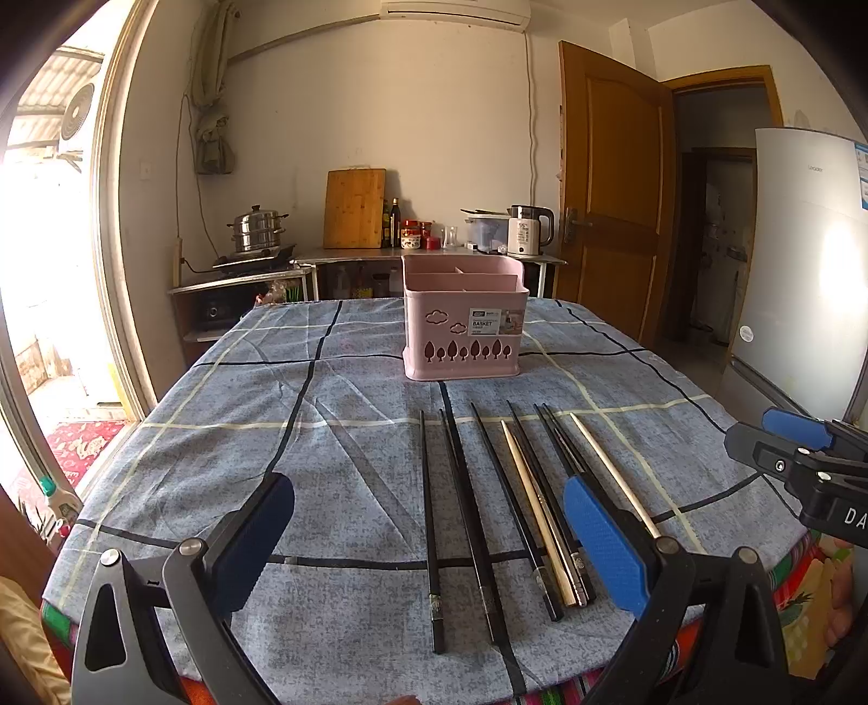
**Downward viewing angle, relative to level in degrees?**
24

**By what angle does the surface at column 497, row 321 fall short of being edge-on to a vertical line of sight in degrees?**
2

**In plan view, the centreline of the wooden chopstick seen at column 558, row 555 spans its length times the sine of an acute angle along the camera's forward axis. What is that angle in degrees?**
85

